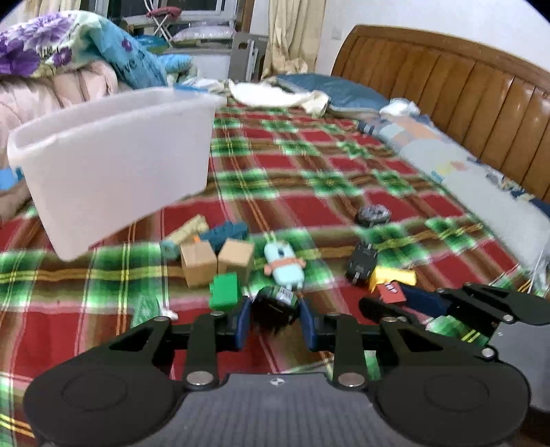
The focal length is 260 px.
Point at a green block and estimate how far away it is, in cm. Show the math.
Location: (225, 291)
Opposite edges: (209, 291), (239, 291)
Size in the image = 239 - 209 = 30 px
Actual size ≈ 2.5 cm
Distance = focal length × actual size / size in the image = 260 × 2.5 / 30 = 21.7 cm
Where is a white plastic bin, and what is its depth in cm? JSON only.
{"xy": [113, 165], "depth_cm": 21.4}
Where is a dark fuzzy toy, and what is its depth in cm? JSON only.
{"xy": [275, 309], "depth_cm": 14.8}
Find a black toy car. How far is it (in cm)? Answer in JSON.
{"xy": [363, 263], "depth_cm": 27.5}
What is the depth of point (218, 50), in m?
1.54
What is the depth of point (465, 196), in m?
0.47
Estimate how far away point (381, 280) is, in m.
0.25
